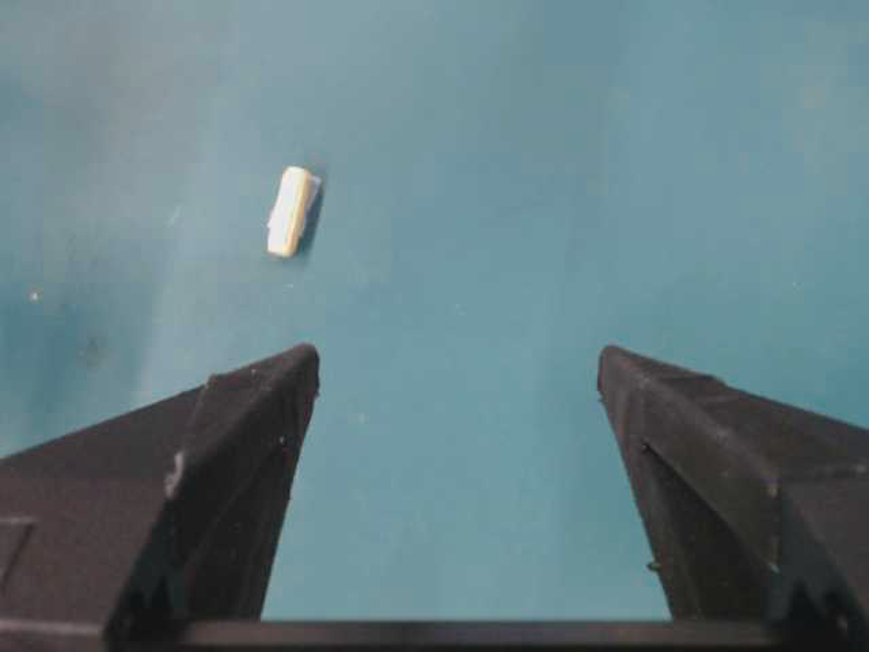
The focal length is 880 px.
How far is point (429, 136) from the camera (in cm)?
24.4
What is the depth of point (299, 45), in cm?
24.6
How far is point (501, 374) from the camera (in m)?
0.239
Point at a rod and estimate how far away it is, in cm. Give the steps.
Pixel: (292, 209)
Edges: (283, 258), (306, 168)
Apparent size = √((306 - 283)² + (258 - 168)²) = 93 px
True size ≈ 2.5 cm
Distance = focal length × true size / apparent size = 880 × 2.5 / 93 = 23.7 cm
